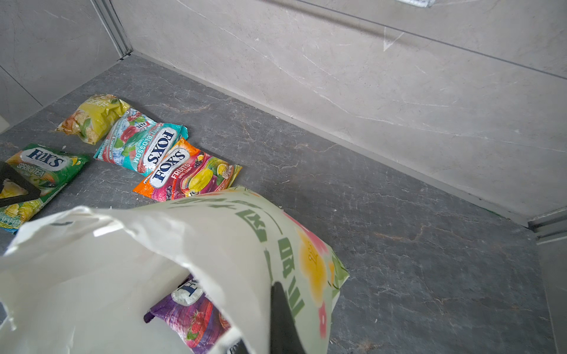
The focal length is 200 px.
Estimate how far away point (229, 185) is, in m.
0.39
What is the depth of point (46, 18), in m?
0.49
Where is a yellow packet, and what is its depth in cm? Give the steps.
Pixel: (89, 123)
Edge pixels: (81, 104), (107, 132)
Apparent span = sqrt((107 - 81)**2 + (132 - 104)**2) = 38 px
True span ~ 7.8 cm
Distance from the camera = focal length * true span / apparent span = 200 * 7.8 / 38 = 41.1 cm
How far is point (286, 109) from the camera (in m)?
0.52
